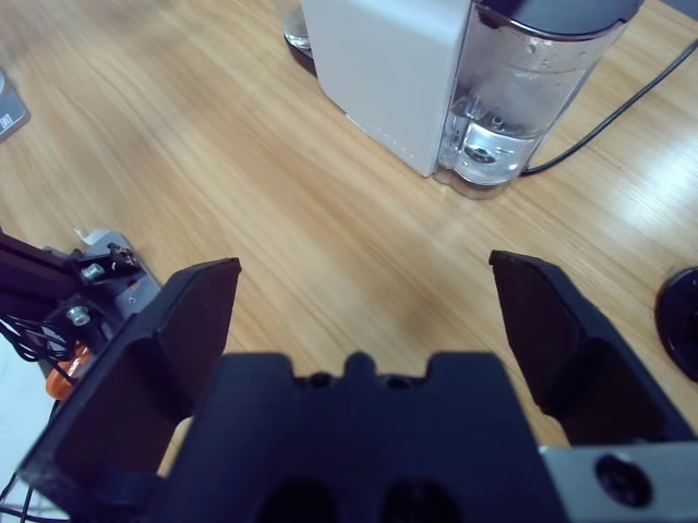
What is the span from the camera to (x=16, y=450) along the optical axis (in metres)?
0.282

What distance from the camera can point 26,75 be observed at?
0.447m

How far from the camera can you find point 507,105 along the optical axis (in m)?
0.218

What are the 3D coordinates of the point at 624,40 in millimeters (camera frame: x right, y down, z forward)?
(323, -286, 377)

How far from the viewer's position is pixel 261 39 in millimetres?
423

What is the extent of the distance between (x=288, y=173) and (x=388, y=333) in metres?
0.203

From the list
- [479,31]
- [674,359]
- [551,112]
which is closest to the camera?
[479,31]

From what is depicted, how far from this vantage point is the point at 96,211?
35.7 cm

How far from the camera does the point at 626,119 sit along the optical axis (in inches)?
13.42

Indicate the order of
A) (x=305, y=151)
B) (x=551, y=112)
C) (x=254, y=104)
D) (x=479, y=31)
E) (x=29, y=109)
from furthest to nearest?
(x=29, y=109) → (x=254, y=104) → (x=305, y=151) → (x=551, y=112) → (x=479, y=31)

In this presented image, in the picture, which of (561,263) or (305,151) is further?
(305,151)

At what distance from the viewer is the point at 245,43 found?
0.424 m

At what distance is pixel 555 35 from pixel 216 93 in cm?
37.6

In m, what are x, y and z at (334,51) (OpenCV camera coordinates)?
(-0.022, -0.212, 0.304)

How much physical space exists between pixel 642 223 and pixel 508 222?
4.91 inches

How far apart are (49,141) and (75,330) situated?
0.286m

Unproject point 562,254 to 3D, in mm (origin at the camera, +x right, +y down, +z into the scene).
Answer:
(189, -21, 300)

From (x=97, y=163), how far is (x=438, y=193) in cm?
39.6

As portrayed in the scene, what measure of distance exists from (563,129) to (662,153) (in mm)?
102

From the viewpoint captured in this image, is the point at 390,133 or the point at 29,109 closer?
the point at 390,133

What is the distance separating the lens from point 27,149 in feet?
1.304

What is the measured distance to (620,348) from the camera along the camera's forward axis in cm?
6.8

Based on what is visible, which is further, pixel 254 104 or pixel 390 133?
pixel 254 104
